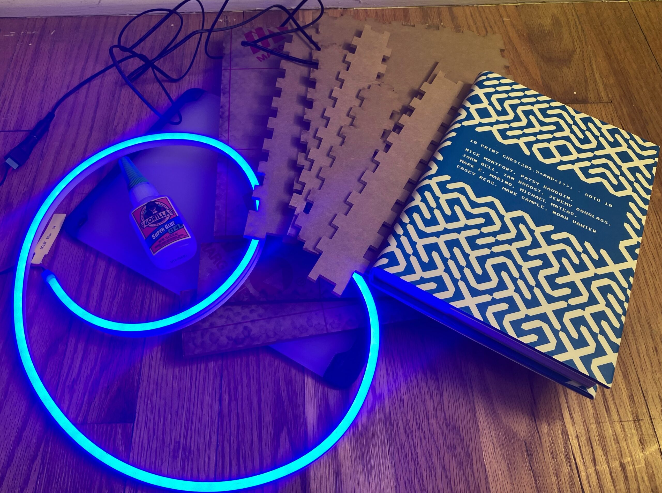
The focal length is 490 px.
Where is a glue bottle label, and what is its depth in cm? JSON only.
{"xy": [159, 224], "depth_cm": 40.1}
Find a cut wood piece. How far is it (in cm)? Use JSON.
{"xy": [386, 183], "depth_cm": 39.9}
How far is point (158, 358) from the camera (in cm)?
39.1
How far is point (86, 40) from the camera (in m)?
0.508
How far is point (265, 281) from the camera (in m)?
0.405
